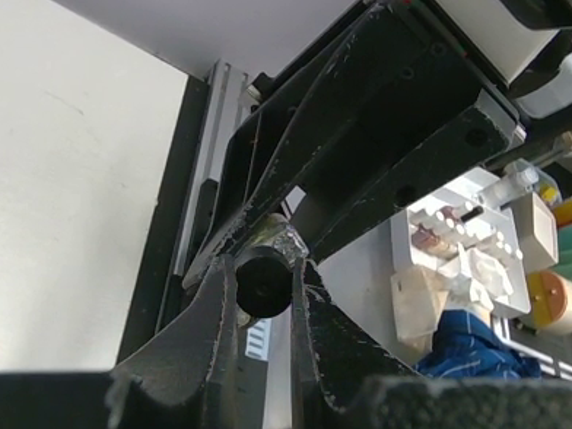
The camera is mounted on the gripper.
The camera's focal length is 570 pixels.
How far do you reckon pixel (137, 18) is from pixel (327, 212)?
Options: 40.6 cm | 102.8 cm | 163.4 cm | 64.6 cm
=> 64.6 cm
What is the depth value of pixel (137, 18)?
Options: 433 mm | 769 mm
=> 769 mm
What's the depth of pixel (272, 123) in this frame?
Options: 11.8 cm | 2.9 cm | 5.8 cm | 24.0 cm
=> 24.0 cm
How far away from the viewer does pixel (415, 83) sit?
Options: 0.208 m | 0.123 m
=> 0.208 m
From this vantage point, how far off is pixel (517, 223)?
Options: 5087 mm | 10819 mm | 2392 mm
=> 2392 mm
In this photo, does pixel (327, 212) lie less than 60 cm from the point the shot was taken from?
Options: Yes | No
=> Yes
